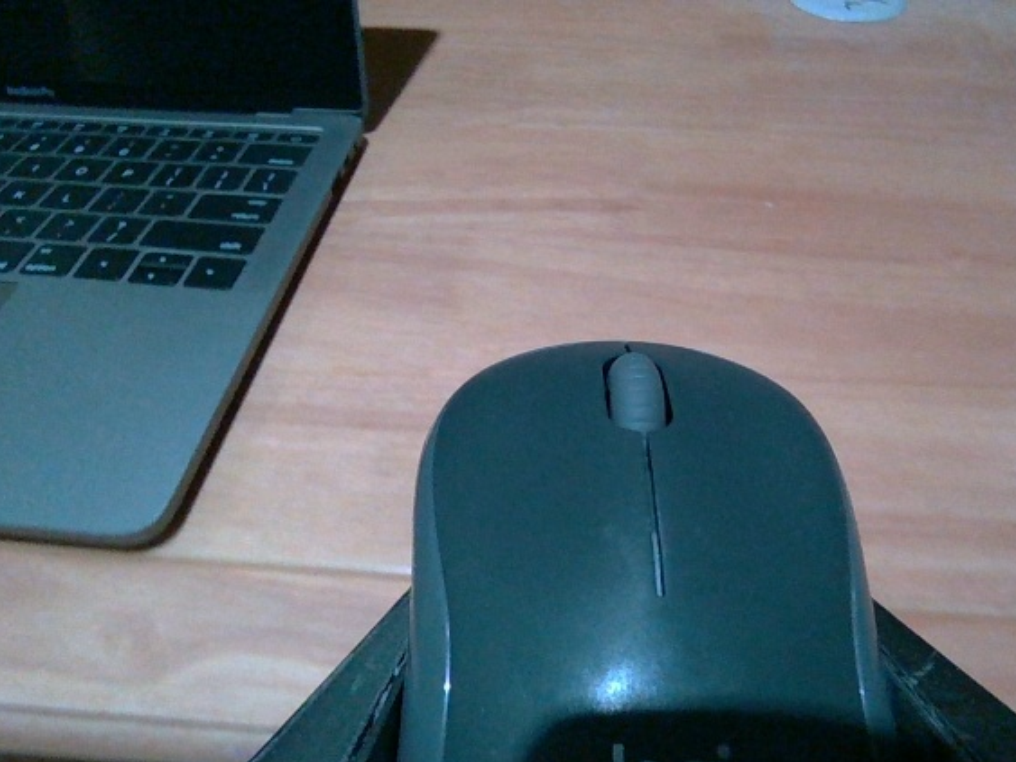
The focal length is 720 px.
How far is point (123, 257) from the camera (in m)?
0.24
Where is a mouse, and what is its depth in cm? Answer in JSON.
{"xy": [645, 678], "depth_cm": 6.9}
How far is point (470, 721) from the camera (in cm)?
6.9
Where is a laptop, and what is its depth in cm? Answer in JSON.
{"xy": [175, 139], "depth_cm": 29.4}
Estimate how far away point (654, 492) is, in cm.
8.2
